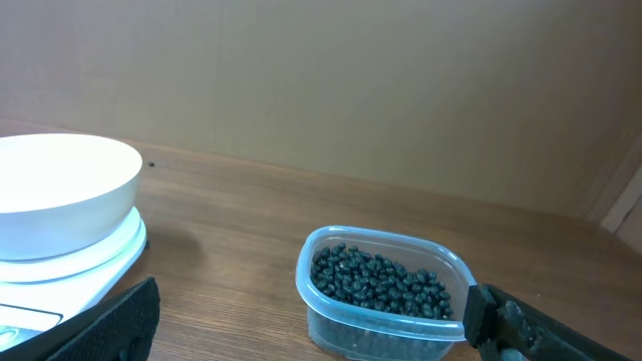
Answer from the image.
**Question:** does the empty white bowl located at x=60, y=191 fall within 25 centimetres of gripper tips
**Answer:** no

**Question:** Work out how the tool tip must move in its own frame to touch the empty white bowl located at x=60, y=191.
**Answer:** left by 29.4 centimetres; down by 9.3 centimetres; forward by 25.4 centimetres

